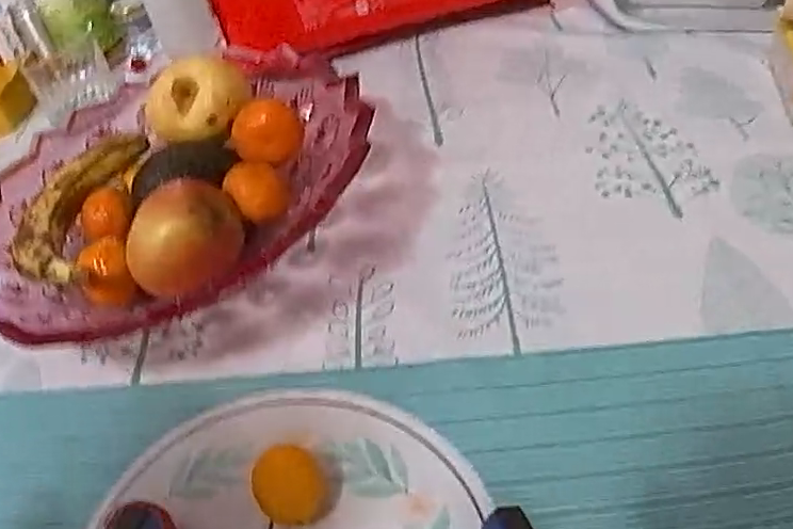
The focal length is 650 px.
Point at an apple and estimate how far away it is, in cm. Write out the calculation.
Position in the image: (185, 233)
Edges: (128, 266), (234, 207)
Span in pixels = sqrt((234 - 128)^2 + (266 - 207)^2) = 121 px
Real span ≈ 6.7 cm
Distance from the camera = focal length * real span / span in pixels = 650 * 6.7 / 121 = 36.0 cm
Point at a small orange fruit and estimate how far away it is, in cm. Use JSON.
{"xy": [268, 131], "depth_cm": 38.4}
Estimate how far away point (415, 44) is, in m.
0.529
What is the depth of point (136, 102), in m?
0.464
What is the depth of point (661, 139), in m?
0.384
